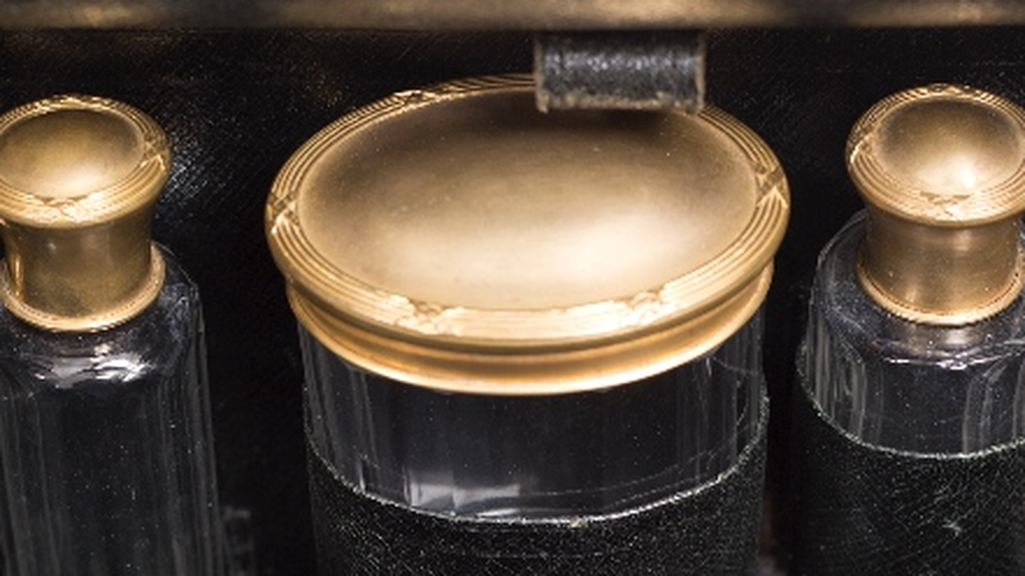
- camera to the glass bottle with brass cap at <94, 393> distance pls
[cm]
- 61.6 centimetres
- How far is the brass lidded jar at <531, 389> from where the picture was taken (cm)?
- 59.7 centimetres
- What is the distance between the camera and the engraved gold case lid at <526, 240> (cm)?
- 60.3 centimetres
- i need the depth for the surface at <456, 221>
[cm]
- 60.7 centimetres
- Give me the direct distance from the brass lidded jar at <531, 389> to the glass bottle with brass cap at <94, 393>. [cm]
- 7.2 centimetres
- Distance of the surface at <426, 507> from the lens (cm)?
- 62.2 centimetres
- Estimate the camera's range to the surface at <940, 219>. [cm]
- 59.9 centimetres
- distance from camera to the surface at <668, 321> (cm)?
- 59.5 centimetres
